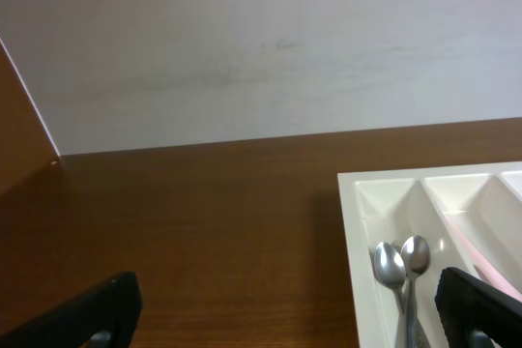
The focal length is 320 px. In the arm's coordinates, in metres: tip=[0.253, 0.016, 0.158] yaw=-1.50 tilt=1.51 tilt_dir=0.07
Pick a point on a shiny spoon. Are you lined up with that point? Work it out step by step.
Shiny spoon: at (416, 249)
Spot straight below the gripper: below the image
Offset right in the image ≈ 0.105 m
Offset up in the image ≈ 0.157 m
Image right, in the arm's axes = (cos(yaw), sin(yaw)) = (cos(-1.50), sin(-1.50)) = (0.071, -0.997)
Image up, in the arm's axes = (-sin(yaw), cos(yaw)) = (0.997, 0.071)
Move = offset right × image right + offset up × image up = 0.105 × (0.071, -0.997) + 0.157 × (0.997, 0.071) = (0.164, -0.094) m
Target = tip + move = (0.253, 0.016) + (0.164, -0.094) = (0.417, -0.078) m
Distance to move = √(0.164² + (-0.094)²) = 0.189 m
Lined up (within 0.02 m)? 0.189 ≥ 0.02, so no
